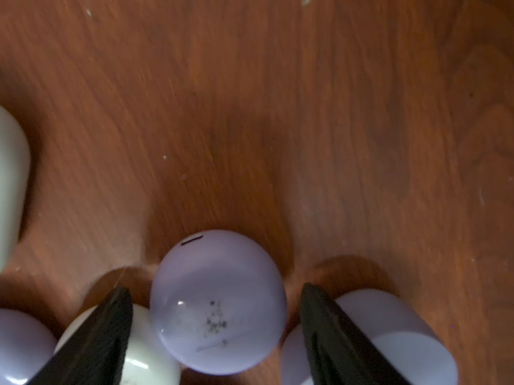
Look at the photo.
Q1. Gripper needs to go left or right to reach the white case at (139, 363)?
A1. Left.

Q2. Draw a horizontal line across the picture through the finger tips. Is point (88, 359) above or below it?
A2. Below.

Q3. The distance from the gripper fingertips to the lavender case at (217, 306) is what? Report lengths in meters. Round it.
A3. 0.01 meters.

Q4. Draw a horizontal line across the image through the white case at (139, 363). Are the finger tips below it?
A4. No.

